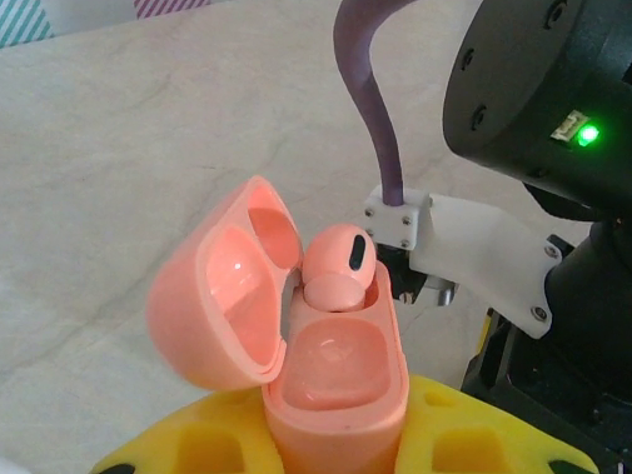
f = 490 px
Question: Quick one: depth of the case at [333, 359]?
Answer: It's roughly 7.7 cm from the lens.

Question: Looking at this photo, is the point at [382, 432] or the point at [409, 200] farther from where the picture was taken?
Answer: The point at [409, 200] is further away.

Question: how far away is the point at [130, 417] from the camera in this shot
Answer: Looks like 25.3 cm.

